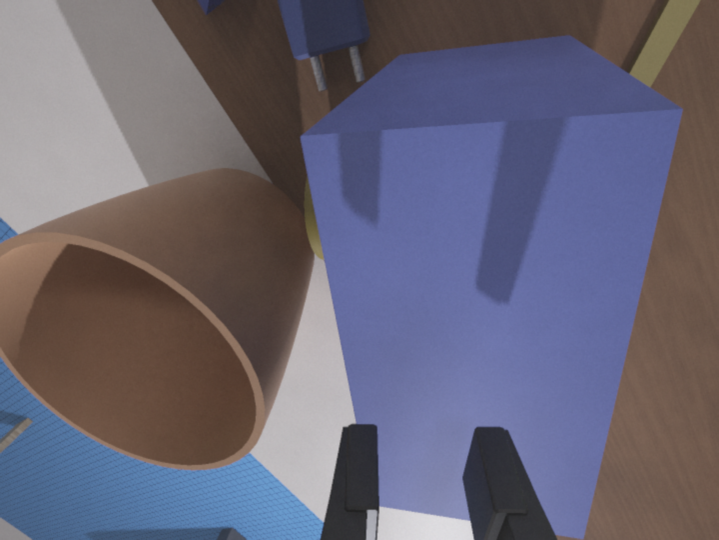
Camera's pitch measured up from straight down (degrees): 35
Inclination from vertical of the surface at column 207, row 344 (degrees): 10
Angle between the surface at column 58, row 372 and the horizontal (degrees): 86
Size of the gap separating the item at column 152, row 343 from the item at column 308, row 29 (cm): 6.1
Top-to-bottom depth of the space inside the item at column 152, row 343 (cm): 11.3
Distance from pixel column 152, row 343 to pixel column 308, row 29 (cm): 19.3
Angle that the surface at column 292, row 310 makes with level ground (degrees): 82
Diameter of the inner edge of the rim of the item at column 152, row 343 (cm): 12.4
